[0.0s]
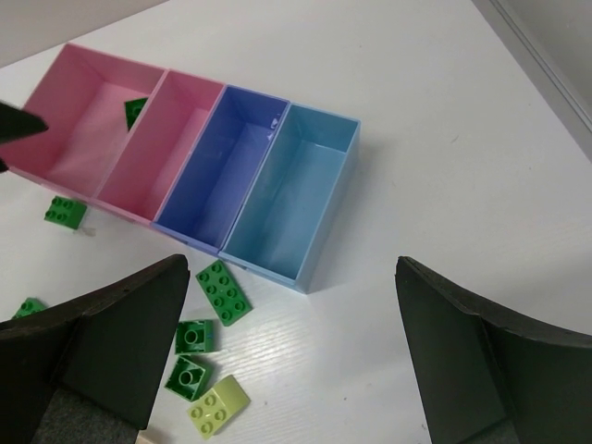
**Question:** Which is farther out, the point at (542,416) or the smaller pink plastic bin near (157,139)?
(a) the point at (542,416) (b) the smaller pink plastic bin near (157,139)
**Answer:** (b)

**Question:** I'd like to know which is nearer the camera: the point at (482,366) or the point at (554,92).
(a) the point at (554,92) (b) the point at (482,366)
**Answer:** (b)

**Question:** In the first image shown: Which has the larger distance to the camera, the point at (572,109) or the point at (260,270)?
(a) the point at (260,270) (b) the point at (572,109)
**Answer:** (b)

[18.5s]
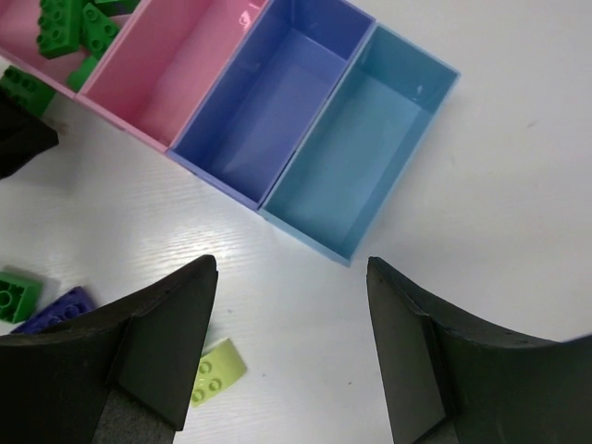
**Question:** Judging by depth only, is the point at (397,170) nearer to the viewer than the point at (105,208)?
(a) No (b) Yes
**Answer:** (b)

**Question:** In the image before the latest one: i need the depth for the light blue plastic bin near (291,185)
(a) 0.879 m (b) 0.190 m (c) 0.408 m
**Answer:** (c)

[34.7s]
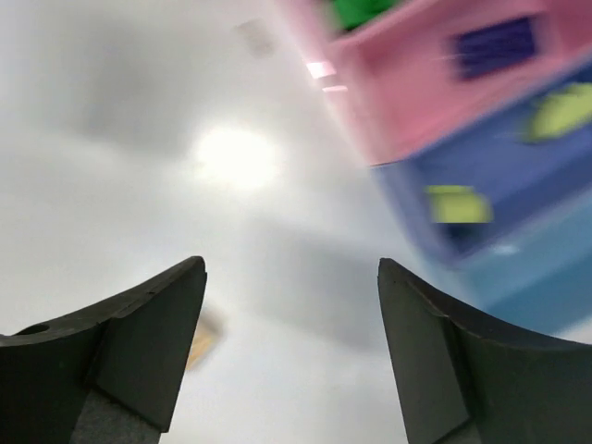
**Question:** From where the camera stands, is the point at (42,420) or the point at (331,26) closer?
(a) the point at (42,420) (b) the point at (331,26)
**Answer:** (a)

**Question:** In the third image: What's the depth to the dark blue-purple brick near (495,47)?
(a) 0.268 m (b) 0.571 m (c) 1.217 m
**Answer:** (a)

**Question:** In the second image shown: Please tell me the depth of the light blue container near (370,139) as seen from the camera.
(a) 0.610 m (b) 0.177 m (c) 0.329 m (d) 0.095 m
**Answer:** (c)

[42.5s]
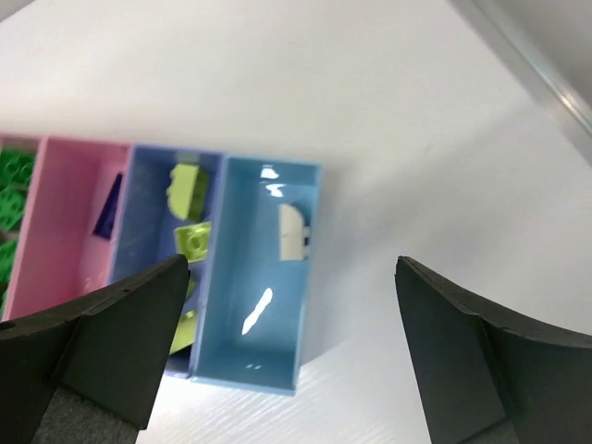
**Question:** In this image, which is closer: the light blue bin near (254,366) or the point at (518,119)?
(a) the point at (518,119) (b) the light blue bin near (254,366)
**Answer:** (b)

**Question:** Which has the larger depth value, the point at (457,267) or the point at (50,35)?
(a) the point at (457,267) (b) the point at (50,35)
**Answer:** (b)

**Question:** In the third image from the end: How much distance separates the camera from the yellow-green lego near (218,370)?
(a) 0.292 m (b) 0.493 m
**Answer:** (a)

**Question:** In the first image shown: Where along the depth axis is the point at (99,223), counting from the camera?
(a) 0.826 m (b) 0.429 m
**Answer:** (b)

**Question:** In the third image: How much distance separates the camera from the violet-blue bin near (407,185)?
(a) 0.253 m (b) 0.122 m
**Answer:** (a)

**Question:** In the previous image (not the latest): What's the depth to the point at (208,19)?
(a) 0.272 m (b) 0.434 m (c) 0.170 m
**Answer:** (a)

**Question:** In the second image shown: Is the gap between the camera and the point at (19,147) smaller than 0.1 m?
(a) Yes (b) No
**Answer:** (b)

